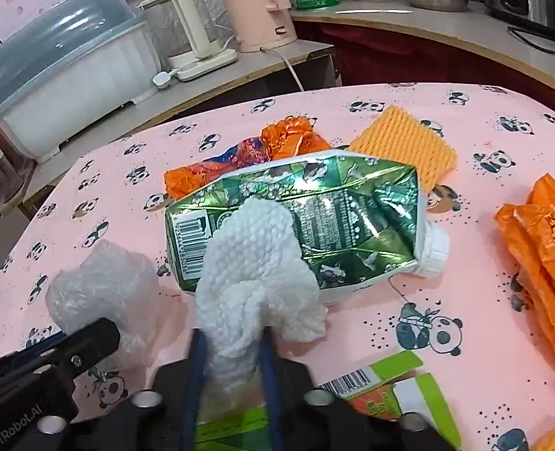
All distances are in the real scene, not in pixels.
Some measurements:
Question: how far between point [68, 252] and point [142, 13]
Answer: Around 0.577 m.

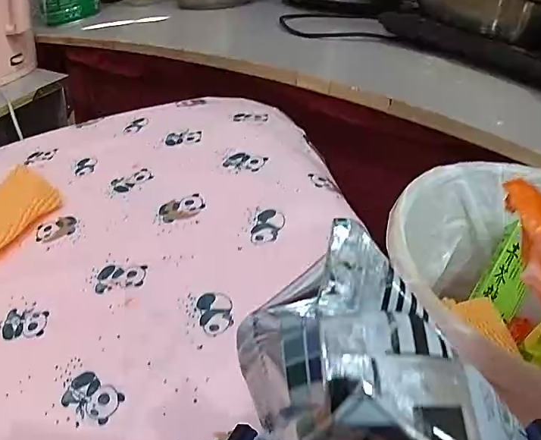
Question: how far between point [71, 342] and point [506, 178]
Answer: Around 0.363 m.

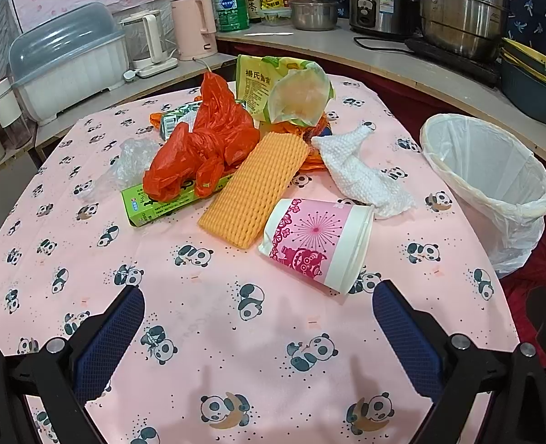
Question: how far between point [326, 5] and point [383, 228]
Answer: Around 0.880 m.

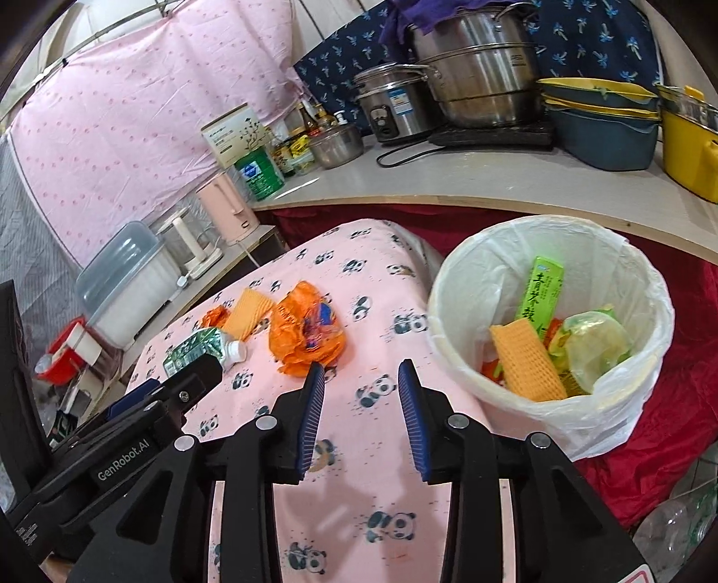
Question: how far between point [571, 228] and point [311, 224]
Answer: Around 0.702 m.

